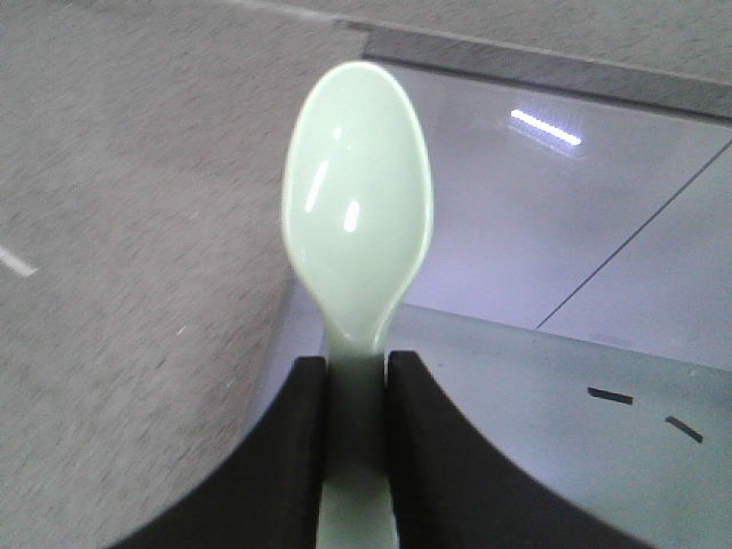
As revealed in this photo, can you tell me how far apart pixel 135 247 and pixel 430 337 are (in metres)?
0.902

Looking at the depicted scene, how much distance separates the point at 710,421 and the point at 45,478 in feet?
4.175

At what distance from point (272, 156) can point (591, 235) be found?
534 mm

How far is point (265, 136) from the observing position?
0.488 m

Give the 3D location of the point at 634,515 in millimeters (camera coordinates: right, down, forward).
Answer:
(542, 515, 1099)

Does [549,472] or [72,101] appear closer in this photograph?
[72,101]

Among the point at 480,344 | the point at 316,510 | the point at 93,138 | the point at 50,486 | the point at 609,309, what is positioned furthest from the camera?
the point at 480,344

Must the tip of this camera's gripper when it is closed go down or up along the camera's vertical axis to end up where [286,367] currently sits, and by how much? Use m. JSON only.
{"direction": "down", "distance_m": 0.054}

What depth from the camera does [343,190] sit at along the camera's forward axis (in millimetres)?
111

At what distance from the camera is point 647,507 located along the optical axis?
3.629ft

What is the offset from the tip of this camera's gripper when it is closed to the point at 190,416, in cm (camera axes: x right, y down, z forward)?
(-10.9, 8.1, 25.5)

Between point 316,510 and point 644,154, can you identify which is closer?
point 316,510

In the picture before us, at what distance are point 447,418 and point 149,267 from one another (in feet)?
1.229

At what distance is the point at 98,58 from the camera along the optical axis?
525 millimetres

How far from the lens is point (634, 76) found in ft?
1.786

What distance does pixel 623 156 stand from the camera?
0.656m

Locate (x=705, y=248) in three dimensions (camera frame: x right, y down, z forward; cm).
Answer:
(49.1, -0.1, 79.6)

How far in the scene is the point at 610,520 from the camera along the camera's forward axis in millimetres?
1092

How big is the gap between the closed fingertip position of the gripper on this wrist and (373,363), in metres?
0.012

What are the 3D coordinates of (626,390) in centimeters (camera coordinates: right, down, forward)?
(58.0, 30.1, 121.1)

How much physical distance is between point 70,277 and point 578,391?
1080 mm

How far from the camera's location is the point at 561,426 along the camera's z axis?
1169 mm

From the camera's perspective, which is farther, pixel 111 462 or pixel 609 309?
pixel 609 309

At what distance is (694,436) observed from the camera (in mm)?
1174

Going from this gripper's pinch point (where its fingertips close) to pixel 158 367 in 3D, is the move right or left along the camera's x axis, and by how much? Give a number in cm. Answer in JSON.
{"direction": "left", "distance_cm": 13.5}

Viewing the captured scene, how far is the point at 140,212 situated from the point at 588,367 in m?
1.074

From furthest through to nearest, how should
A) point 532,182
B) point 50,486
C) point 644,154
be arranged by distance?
point 532,182 > point 644,154 > point 50,486
